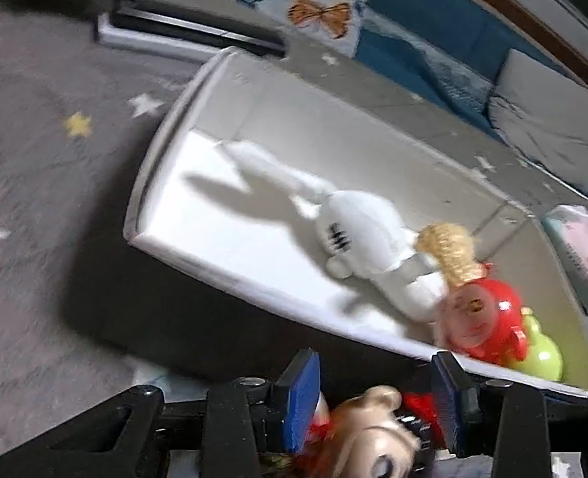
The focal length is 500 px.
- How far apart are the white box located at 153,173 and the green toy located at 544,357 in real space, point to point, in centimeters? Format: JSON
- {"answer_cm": 24.8}
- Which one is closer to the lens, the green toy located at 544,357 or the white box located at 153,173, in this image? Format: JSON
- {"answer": "white box"}
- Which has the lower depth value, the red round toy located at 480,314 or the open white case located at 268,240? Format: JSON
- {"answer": "red round toy"}
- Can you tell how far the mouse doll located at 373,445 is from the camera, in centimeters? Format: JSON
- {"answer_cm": 18.2}
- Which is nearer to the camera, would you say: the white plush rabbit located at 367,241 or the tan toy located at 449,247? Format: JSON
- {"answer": "white plush rabbit"}
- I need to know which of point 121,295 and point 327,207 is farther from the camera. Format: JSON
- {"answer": "point 327,207"}
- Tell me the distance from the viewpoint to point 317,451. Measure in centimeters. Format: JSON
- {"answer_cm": 18.4}
